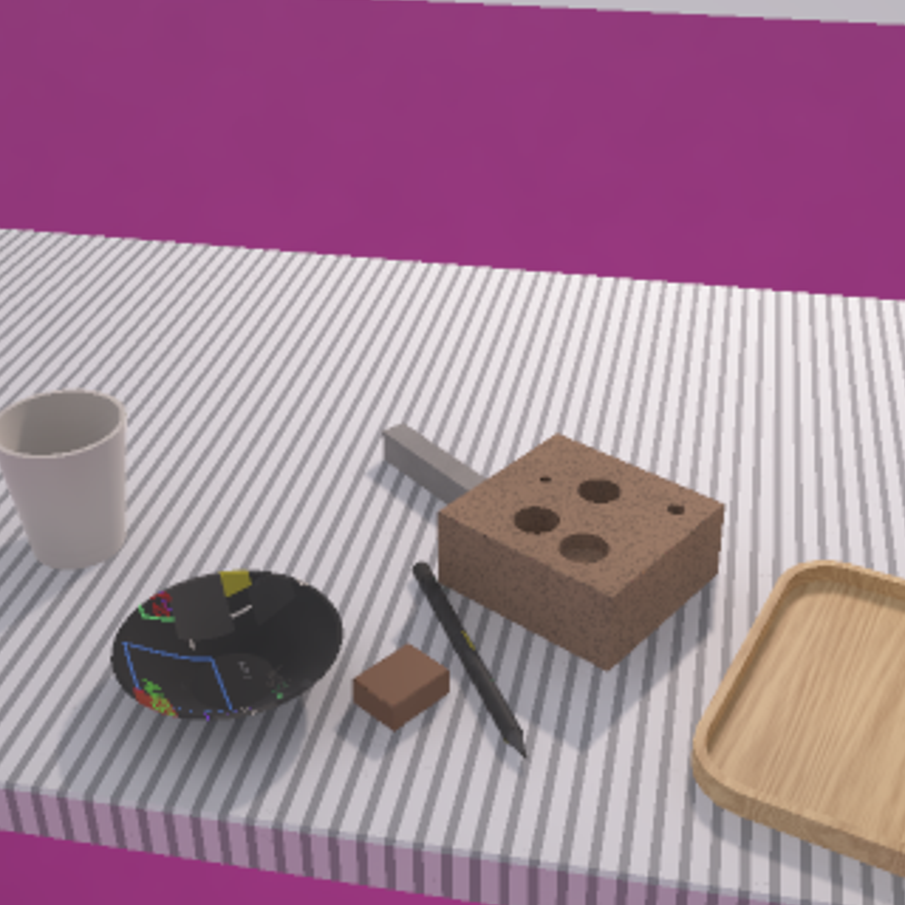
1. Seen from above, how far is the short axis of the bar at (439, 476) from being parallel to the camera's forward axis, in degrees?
52°
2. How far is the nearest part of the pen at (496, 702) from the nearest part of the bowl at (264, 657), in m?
0.055 metres
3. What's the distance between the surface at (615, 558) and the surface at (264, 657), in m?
0.173 metres
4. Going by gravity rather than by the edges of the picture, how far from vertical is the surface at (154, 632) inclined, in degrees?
51°
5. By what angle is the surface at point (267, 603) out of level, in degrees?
39°
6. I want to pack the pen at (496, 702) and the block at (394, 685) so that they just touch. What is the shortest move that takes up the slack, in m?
0.011 metres
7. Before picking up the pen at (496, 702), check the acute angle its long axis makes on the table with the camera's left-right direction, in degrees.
70°
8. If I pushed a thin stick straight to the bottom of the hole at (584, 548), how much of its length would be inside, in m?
0.009 metres
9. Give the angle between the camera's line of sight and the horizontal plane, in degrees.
32°
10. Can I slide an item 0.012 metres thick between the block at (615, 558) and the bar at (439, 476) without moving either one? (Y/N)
Y
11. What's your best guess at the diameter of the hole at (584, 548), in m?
0.025 metres
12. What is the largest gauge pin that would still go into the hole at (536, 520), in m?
0.023 metres
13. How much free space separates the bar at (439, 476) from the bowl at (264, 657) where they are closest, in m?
0.118 metres
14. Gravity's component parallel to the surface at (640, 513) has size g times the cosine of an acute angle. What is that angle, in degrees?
90°
